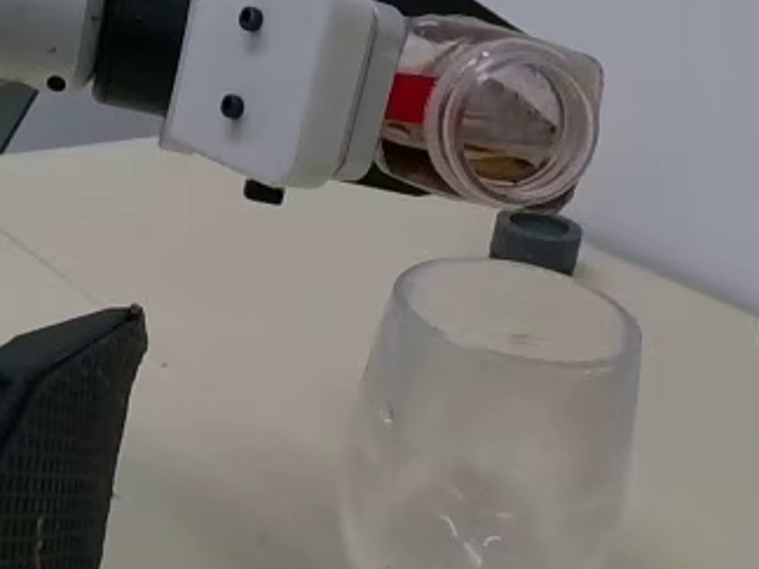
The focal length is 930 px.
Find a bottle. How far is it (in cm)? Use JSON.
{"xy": [493, 111], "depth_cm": 21.6}
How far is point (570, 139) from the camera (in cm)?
21.9
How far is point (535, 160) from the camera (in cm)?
22.0
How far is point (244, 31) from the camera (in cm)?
19.8
